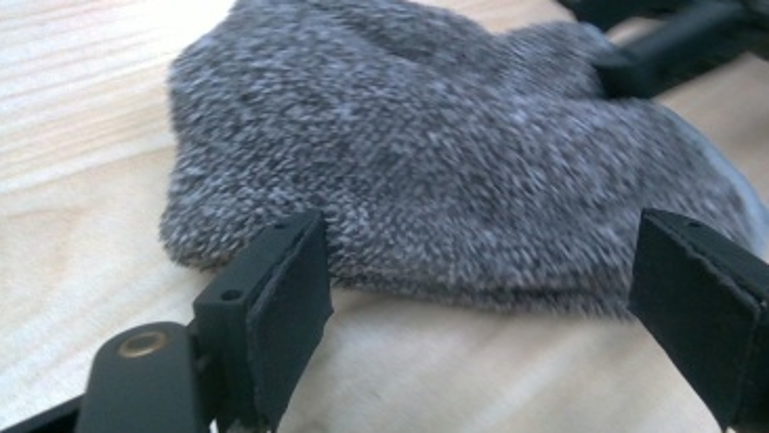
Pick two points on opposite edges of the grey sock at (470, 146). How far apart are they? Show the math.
Real span: about 15.2 cm
Opposite edges: (172, 105), (748, 185)
Span in the image = sqrt((748 - 172)^2 + (185 - 105)^2) = 582 px
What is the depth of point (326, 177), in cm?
9.7
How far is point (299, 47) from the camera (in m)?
0.103
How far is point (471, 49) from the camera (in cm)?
11.9
